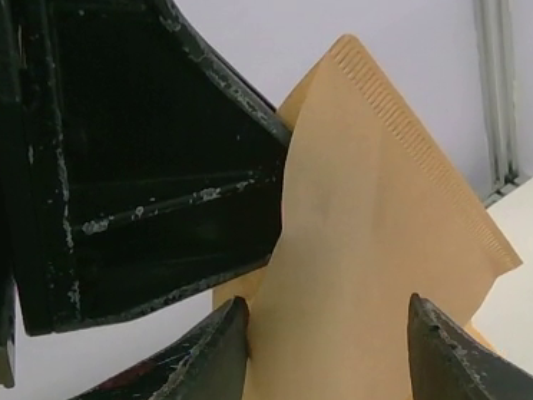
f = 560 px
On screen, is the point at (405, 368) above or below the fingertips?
below
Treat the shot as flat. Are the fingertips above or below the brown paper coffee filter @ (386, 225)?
below
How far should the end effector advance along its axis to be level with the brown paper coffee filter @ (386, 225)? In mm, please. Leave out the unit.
21
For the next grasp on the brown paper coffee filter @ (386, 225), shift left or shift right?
right
